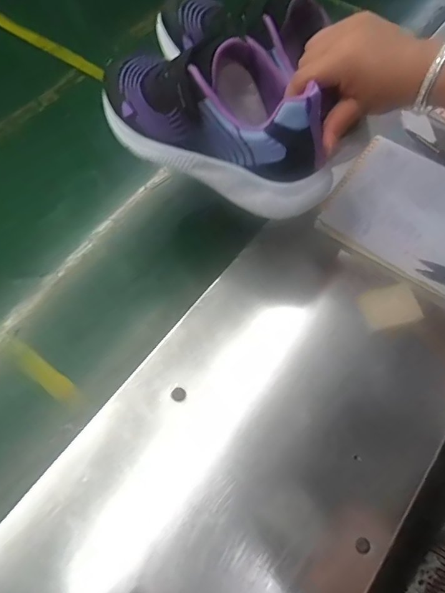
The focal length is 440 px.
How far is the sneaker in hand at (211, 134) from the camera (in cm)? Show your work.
Edges: (106, 71), (332, 184)
Actual size ≈ 21.4 cm
Size in pixels = √((332 − 106)² + (184 − 71)²) = 253 px
Distance = focal length × actual size / size in pixels = 440 × 21.4 / 253 = 37.2 cm
